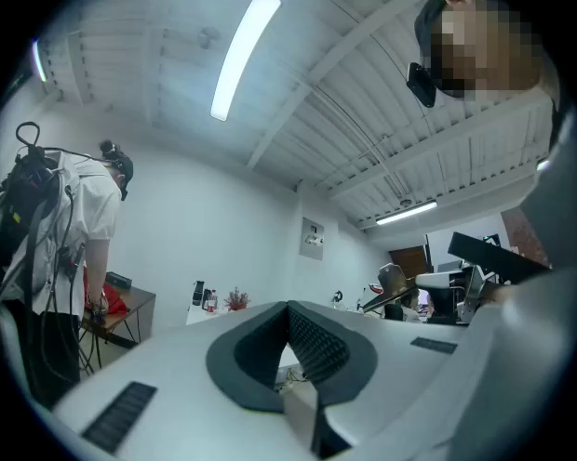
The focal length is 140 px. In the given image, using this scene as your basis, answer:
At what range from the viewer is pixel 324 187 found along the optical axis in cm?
290.1

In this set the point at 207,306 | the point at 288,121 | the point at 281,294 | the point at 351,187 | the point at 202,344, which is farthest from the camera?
the point at 351,187

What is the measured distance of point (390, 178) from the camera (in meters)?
2.302

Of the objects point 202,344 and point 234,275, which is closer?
point 202,344

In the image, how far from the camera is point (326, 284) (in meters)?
2.362

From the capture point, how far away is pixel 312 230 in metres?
2.455

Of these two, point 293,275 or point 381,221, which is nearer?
point 293,275

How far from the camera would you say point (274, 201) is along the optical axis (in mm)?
2451

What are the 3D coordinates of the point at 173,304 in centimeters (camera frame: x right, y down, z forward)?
(-135.7, 87.2, 127.7)

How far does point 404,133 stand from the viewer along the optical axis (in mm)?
1417

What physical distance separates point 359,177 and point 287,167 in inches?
53.55

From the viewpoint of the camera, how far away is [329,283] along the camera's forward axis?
7.950 ft

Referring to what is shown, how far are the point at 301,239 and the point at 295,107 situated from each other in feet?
5.988

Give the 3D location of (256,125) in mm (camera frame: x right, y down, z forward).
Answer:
(-472, -1540, 1741)

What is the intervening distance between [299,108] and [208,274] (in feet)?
7.971

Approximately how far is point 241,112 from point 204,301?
95.90 inches

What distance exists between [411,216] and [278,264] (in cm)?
404.6

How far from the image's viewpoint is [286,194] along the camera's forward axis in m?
2.654

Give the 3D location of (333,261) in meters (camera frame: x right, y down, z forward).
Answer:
(0.871, 0.605, 2.604)

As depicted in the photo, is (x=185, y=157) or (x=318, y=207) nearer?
(x=185, y=157)

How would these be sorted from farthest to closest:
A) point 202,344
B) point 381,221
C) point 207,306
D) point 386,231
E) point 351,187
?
point 386,231
point 381,221
point 351,187
point 207,306
point 202,344

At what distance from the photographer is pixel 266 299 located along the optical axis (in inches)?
76.61

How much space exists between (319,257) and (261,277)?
106.2 centimetres
